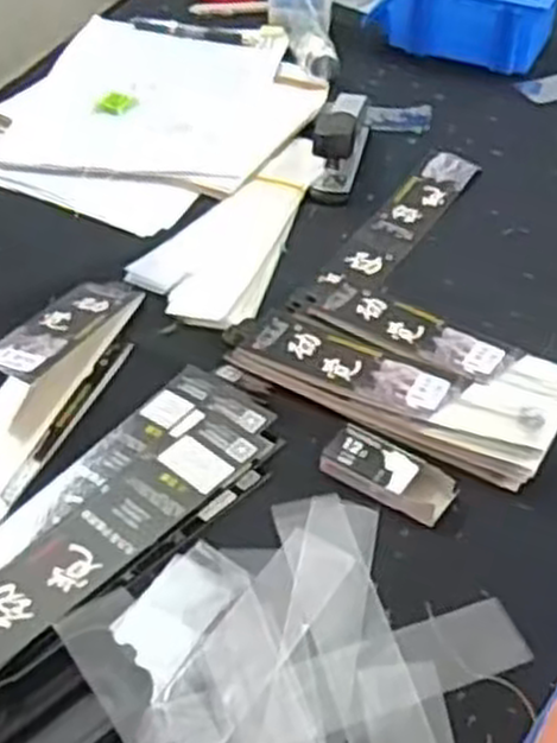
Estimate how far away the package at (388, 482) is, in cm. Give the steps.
Edges: (327, 444), (449, 506)
Physical size ≈ 8.2 cm
Size in pixels = sqrt((449 - 327)^2 + (506 - 444)^2) = 137 px
Focal length ≈ 940 px
Depth = focal length * physical size / size in pixels = 940 * 8.2 / 137 = 56.3 cm
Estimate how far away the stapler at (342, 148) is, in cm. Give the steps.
Edges: (350, 93), (323, 203)
Physical size ≈ 9.5 cm
Size in pixels = sqrt((350 - 323)^2 + (203 - 93)^2) = 113 px
Depth = focal length * physical size / size in pixels = 940 * 9.5 / 113 = 79.0 cm
